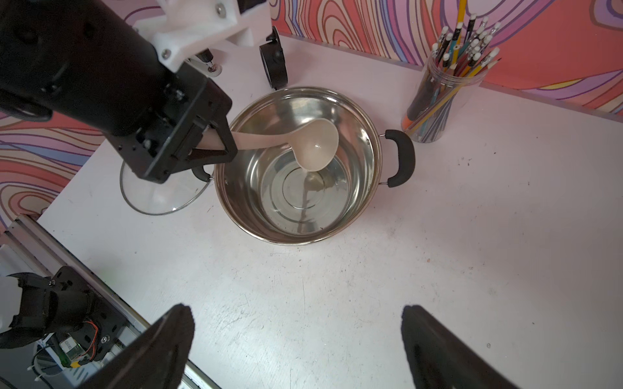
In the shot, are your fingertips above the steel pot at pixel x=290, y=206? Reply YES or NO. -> NO.
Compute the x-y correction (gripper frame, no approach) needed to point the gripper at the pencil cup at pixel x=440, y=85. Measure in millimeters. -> Move 213 millimeters right and 78 millimeters up.
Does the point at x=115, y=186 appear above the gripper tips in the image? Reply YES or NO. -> YES.
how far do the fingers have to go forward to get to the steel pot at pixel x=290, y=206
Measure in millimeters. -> Looks like 327 millimeters.
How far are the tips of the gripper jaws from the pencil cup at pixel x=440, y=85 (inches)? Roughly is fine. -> The pencil cup at pixel x=440, y=85 is 15 inches away.
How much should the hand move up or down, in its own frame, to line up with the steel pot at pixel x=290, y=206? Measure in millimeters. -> Go 131 millimeters down.
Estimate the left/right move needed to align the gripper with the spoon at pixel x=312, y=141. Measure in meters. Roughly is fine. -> 0.02 meters right, roughly.
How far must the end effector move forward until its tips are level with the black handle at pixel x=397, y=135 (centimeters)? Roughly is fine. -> Estimated 26 centimeters.
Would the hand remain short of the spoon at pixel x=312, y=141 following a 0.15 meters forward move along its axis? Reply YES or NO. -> YES
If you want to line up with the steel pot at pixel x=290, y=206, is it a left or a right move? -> Looks like left.
